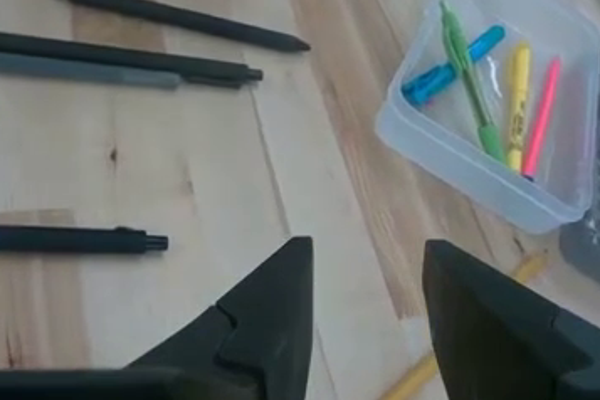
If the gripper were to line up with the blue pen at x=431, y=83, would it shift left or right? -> My answer: right.
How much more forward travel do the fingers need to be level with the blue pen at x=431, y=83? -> 0.25 m along the approach axis.
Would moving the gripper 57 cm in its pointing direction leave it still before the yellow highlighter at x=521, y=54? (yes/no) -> No
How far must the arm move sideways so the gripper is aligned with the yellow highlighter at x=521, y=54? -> 0.14 m to the right or so.
